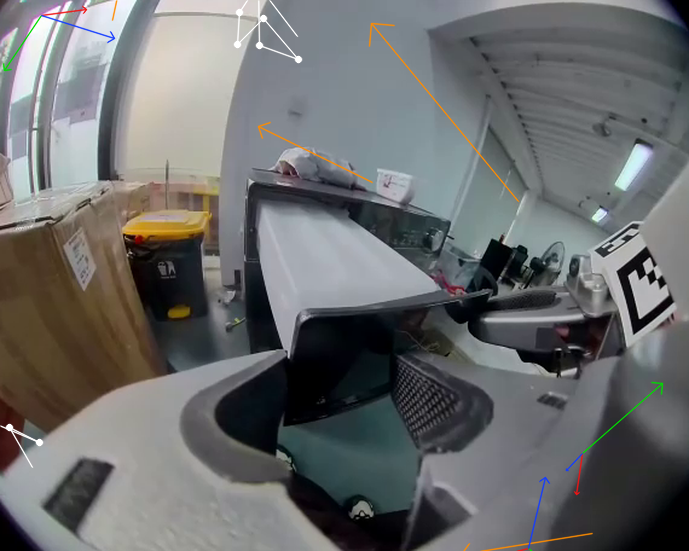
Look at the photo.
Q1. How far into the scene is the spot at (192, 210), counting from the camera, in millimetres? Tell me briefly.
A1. About 1185 millimeters.

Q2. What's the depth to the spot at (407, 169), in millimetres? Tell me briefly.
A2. Around 1356 millimeters.

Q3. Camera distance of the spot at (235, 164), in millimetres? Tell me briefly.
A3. Close to 812 millimeters.

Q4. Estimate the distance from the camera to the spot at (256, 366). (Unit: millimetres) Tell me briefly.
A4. Around 88 millimeters.

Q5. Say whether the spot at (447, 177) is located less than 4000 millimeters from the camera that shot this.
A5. yes

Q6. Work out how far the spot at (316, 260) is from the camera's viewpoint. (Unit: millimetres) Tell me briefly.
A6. I'd say 159 millimeters.

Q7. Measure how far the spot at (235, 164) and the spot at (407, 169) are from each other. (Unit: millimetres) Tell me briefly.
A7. Around 1314 millimeters.

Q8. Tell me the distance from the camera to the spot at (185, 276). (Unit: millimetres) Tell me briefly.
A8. Roughly 713 millimeters from the viewpoint.

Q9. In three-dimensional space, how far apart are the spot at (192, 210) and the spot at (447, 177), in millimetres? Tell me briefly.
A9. Looks like 2471 millimeters.

